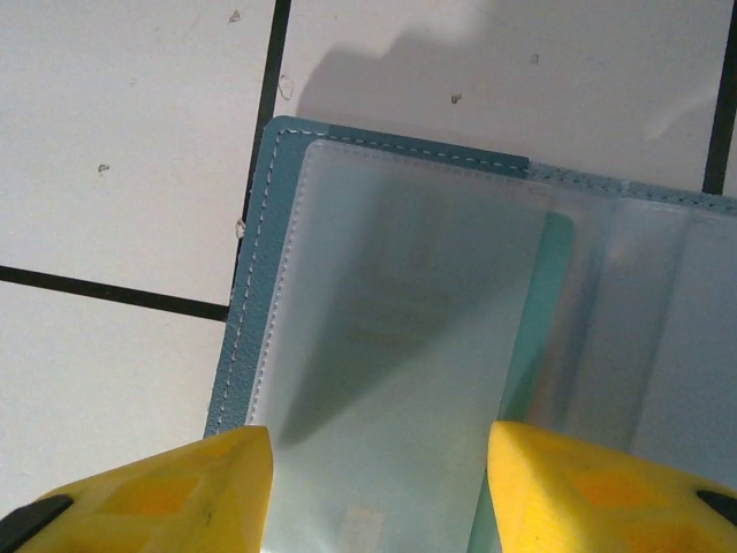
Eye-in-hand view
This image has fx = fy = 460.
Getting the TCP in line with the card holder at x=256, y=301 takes 3 cm left and 2 cm up.
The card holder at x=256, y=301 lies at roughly 11 cm from the camera.
